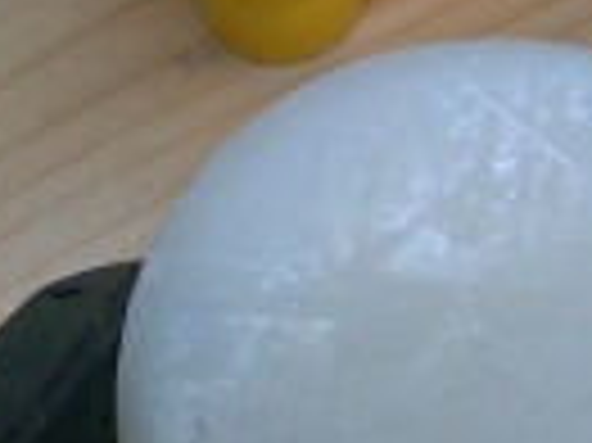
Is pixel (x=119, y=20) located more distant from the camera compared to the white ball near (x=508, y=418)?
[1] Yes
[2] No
1
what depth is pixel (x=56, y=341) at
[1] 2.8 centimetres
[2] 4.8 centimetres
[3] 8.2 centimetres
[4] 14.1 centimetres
3
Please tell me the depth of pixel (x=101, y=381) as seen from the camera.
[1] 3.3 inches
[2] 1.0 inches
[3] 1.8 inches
1
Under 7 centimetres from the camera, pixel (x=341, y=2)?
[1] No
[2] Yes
1
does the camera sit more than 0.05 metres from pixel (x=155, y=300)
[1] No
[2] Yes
2
